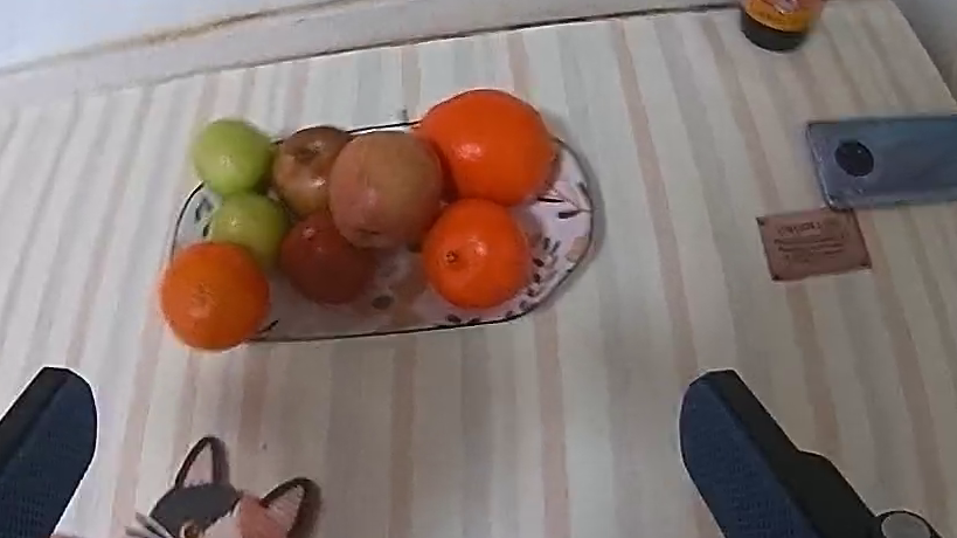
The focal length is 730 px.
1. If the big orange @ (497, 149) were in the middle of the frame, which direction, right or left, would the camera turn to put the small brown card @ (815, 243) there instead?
Right
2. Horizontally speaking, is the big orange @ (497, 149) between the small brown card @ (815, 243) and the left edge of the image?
Yes
